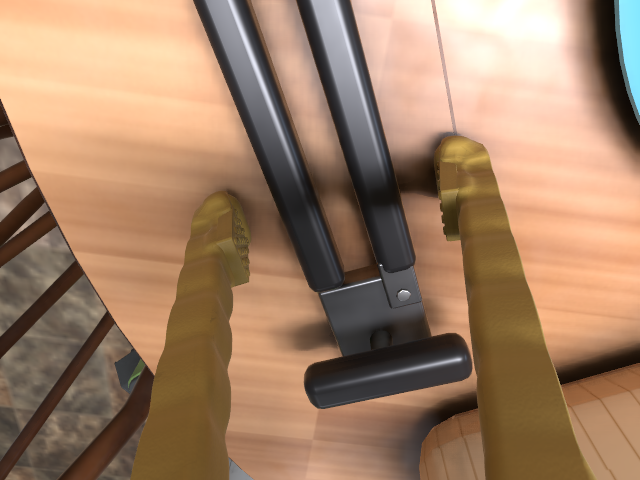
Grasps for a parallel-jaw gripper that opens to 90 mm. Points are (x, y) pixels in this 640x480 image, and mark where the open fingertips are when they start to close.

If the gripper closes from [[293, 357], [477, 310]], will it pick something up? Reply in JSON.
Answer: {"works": true}

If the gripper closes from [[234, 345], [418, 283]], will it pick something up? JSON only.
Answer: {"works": false, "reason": "slips"}

